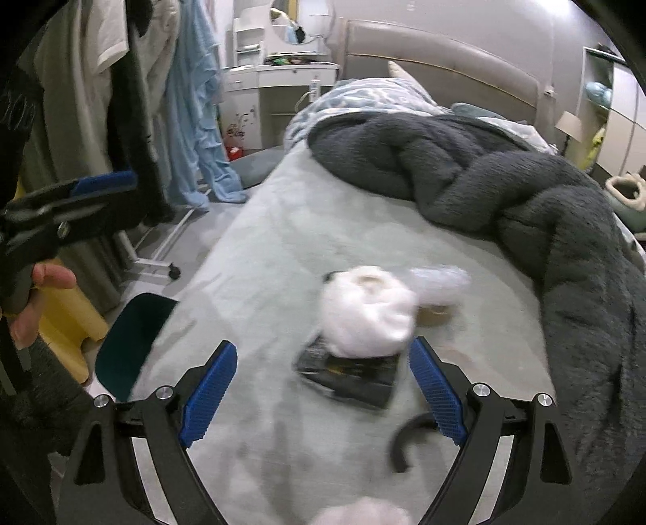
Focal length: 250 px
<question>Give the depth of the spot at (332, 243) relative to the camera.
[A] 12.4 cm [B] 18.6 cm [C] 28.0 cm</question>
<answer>C</answer>
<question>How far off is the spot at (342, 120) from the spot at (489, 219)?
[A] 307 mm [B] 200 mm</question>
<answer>A</answer>
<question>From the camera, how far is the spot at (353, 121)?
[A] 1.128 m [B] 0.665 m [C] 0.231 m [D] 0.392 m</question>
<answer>D</answer>
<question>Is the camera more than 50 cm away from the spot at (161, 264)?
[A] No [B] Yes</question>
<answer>B</answer>
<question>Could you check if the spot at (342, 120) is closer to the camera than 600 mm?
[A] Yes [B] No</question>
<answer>A</answer>
